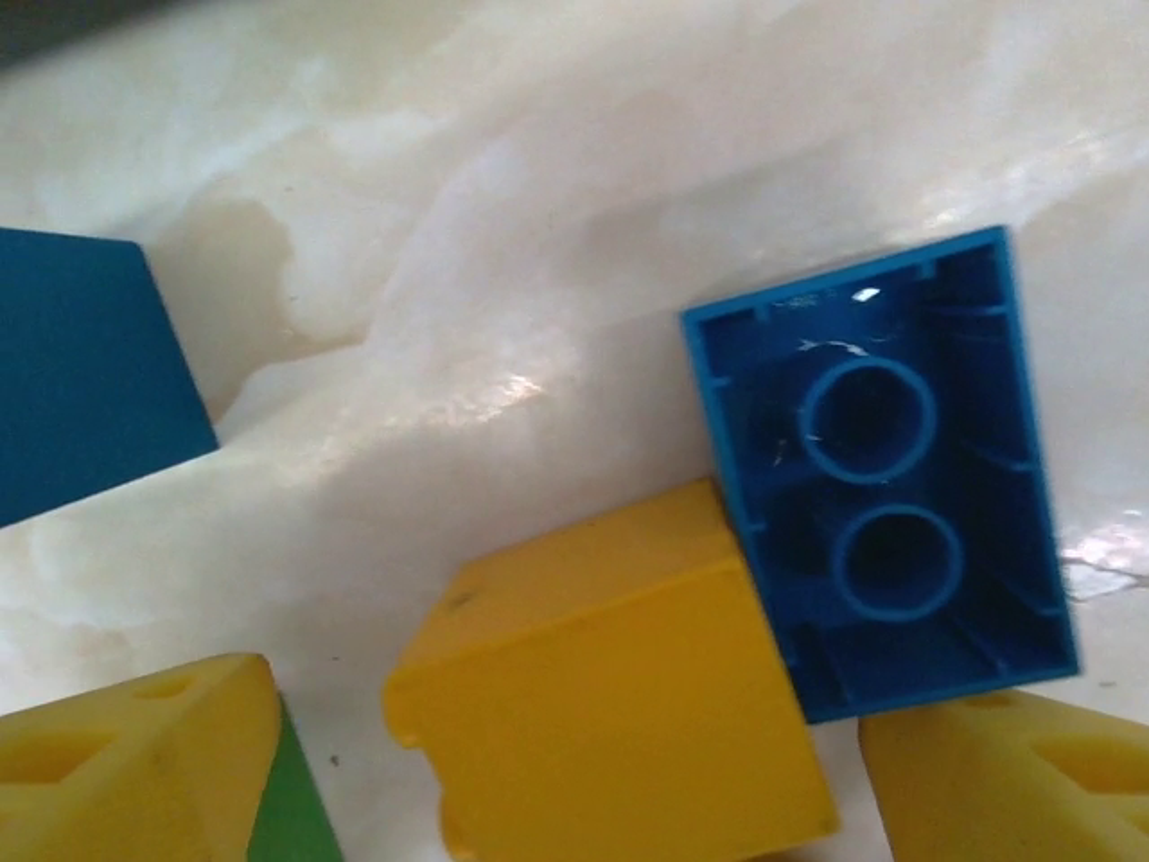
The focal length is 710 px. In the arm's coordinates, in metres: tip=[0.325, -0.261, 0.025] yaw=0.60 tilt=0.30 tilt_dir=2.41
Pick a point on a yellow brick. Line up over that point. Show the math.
Yellow brick: pixel (609, 701)
Going straight down, the gripper lands at: (568, 694)
Gap right in the picture ≈ 0.005 m
Gap up in the picture ≈ 0.013 m
Picture right, in the arm's axes = (cos(yaw), sin(yaw)) = (cos(0.60), sin(0.60)) = (0.825, 0.565)
Picture up, in the arm's axes = (-sin(yaw), cos(yaw)) = (-0.565, 0.825)
Move = gap right × picture right + gap up × picture up = 0.005 × (0.825, 0.565) + 0.013 × (-0.565, 0.825) = (-0.003, 0.014) m
Target = tip + move = (0.325, -0.261) + (-0.003, 0.014) = (0.322, -0.247) m
Distance to move = √((-0.003)² + 0.014²) = 0.014 m
Lined up before moving (within 0.02 m)? 0.014 < 0.02, so yes
